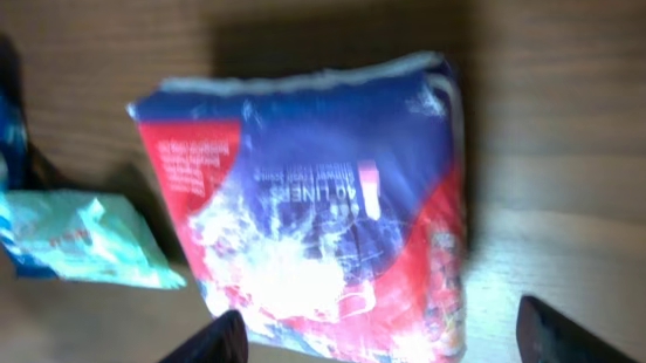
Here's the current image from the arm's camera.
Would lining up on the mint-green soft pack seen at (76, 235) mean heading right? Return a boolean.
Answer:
false
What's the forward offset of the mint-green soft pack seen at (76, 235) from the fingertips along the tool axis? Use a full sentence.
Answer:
Moving straight along its axis, the tool tip reaches the level of the mint-green soft pack seen at (76, 235) after 13.4 cm.
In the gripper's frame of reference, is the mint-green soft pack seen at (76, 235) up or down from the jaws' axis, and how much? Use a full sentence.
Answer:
For the arm to point straight at the mint-green soft pack seen at (76, 235), its up/down shift in the end effector's frame is 5.3 cm down.
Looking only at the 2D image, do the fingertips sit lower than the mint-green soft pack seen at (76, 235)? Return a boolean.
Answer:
True.
